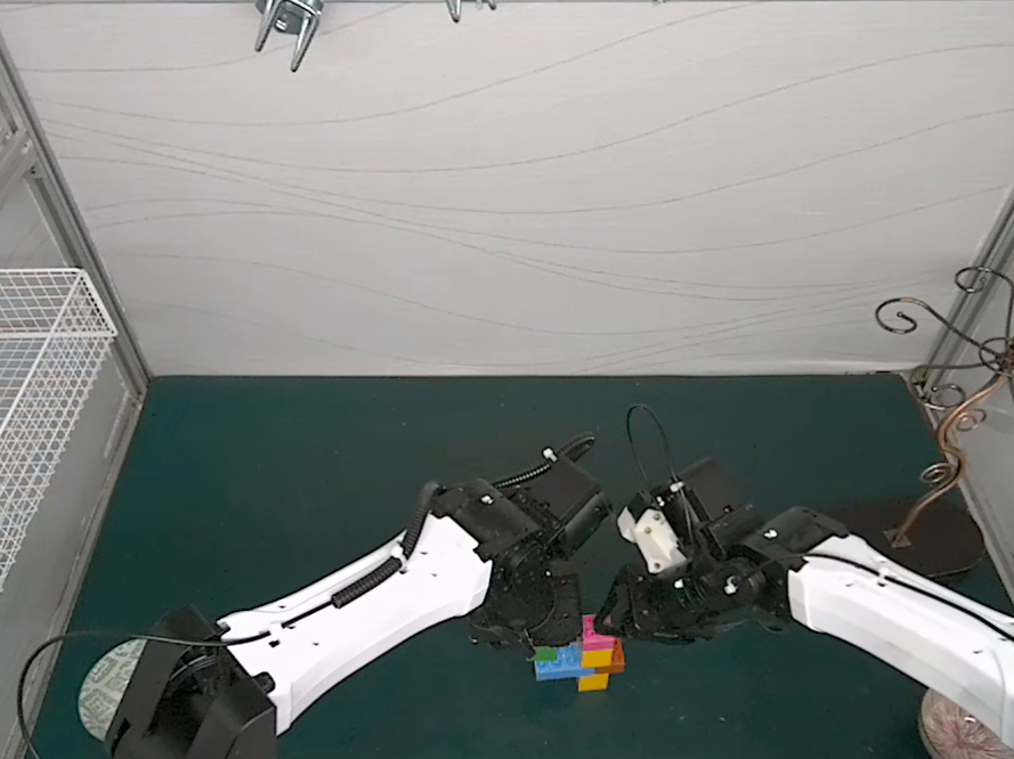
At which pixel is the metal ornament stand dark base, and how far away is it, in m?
(935, 524), 1.019 m
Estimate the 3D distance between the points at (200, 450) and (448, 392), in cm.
35.8
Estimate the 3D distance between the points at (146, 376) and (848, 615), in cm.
105.2
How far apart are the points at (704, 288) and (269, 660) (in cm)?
89.9
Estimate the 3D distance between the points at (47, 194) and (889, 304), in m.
0.96
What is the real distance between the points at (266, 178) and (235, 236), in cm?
9.4
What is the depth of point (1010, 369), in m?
0.81
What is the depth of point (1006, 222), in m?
1.05
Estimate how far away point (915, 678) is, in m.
0.55
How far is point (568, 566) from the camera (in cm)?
69.3
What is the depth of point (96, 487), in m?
1.16
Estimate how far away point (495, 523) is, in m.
0.59
